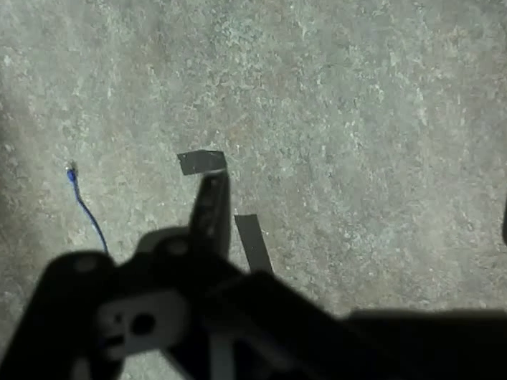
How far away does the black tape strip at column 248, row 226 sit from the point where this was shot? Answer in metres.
1.113
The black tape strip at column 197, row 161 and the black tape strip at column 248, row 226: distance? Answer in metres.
0.176
